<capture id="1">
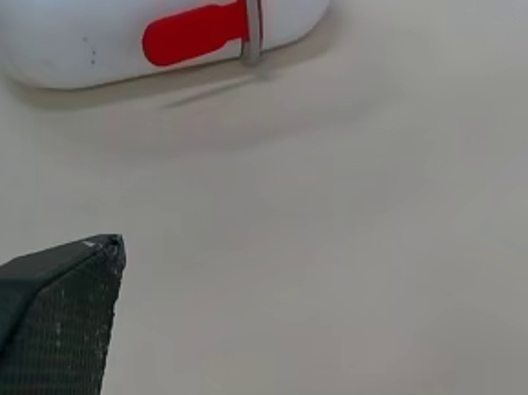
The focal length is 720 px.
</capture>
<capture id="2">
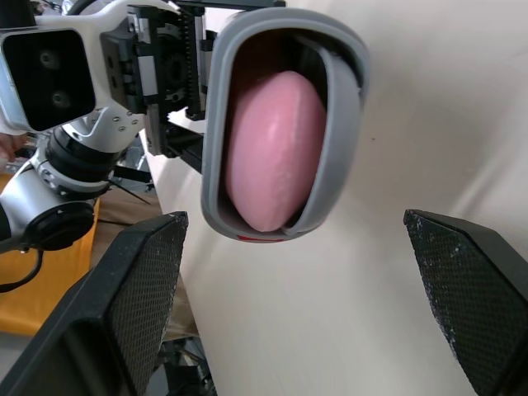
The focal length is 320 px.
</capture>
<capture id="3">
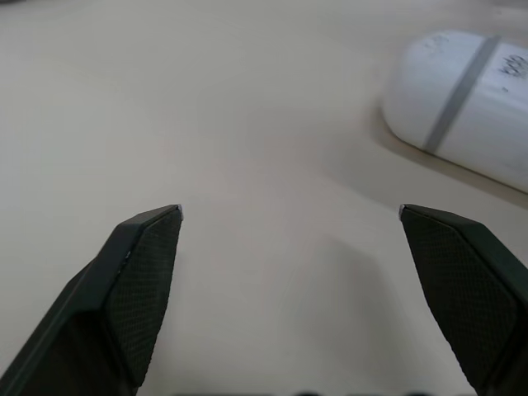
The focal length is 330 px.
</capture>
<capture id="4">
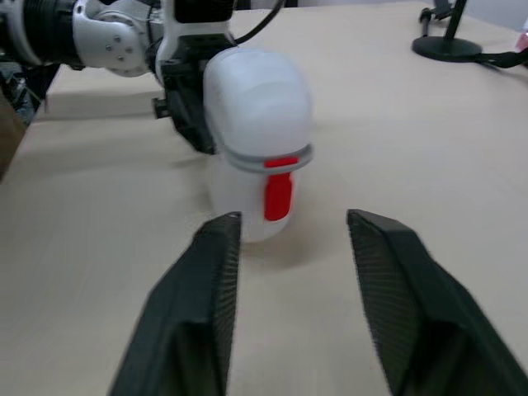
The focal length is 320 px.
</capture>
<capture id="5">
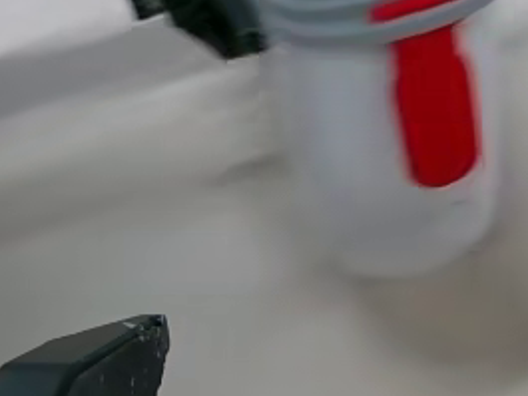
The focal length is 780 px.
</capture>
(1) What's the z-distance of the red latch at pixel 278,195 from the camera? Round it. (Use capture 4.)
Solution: The red latch at pixel 278,195 has a depth from the camera of 17 centimeters.
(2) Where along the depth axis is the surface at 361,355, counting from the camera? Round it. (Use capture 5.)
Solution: The surface at 361,355 lies at roughly 20 centimeters from the camera.
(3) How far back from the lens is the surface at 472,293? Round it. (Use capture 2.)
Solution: The surface at 472,293 has a depth from the camera of 7 centimeters.
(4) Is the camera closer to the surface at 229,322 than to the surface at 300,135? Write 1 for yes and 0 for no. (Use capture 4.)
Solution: 1
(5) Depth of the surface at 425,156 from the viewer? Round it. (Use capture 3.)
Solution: The range from the camera to the surface at 425,156 is 17 centimeters.
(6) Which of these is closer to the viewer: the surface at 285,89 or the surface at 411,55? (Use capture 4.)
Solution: Of the surface at 285,89 and the surface at 411,55, the one in front from the camera's view is the surface at 285,89.
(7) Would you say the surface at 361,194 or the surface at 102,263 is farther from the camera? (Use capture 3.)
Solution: Looking at the surface at 361,194 and the surface at 102,263, the one further back is the surface at 361,194.
